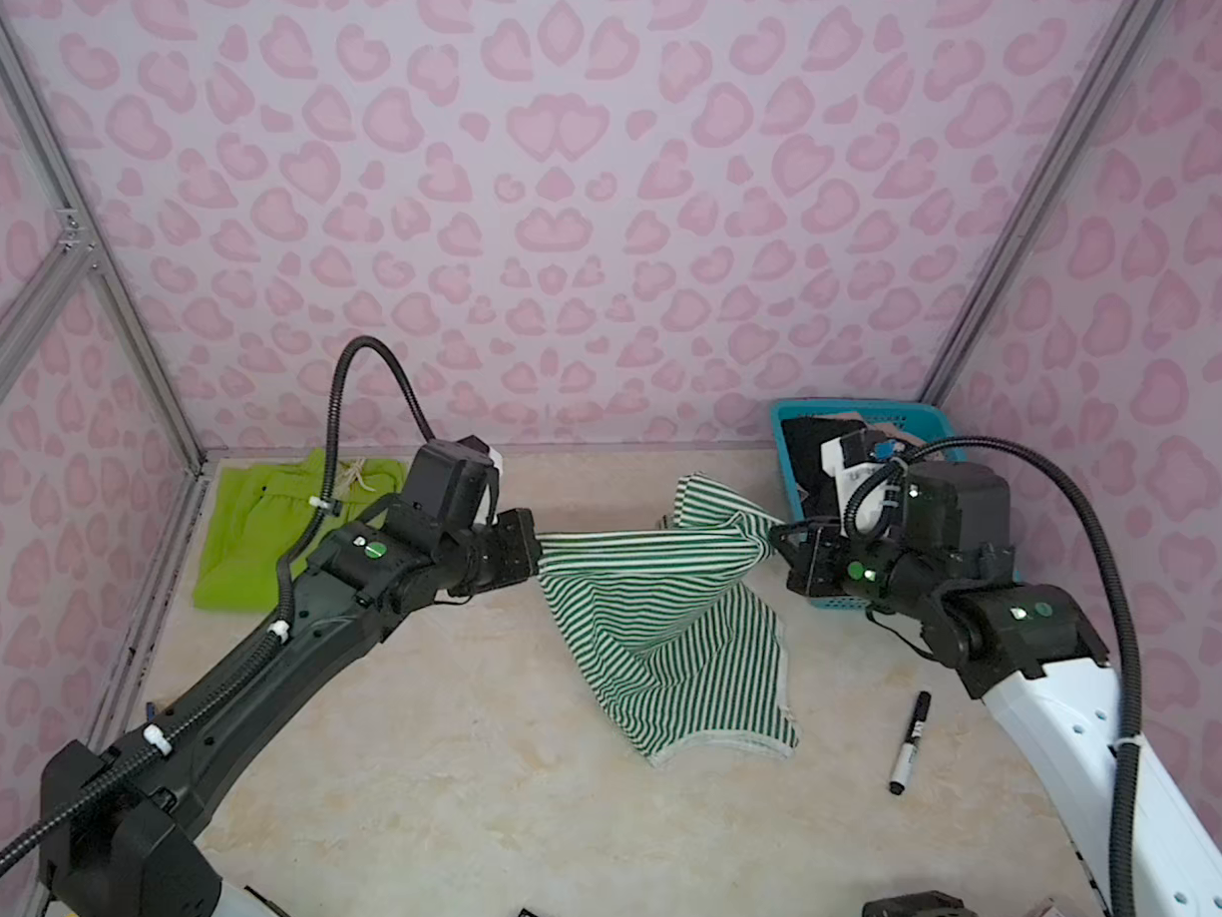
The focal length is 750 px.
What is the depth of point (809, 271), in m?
1.030
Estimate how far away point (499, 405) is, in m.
1.203
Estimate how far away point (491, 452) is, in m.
0.736
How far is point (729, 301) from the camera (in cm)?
106.5
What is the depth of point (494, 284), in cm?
104.7
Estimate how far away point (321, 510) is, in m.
0.630
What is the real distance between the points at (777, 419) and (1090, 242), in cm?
41.9
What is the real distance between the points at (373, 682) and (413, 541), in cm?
43.9
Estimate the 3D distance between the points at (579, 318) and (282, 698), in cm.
76.6
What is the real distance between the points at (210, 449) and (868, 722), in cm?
107.3
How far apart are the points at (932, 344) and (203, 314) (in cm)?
107.4
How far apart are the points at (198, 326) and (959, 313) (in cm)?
110.0
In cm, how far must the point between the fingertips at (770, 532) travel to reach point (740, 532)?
2.9
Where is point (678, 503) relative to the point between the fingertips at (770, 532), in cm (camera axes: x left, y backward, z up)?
7.9, -5.7, 3.0
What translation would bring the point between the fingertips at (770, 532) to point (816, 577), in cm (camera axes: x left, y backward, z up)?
-0.5, 10.1, -3.7
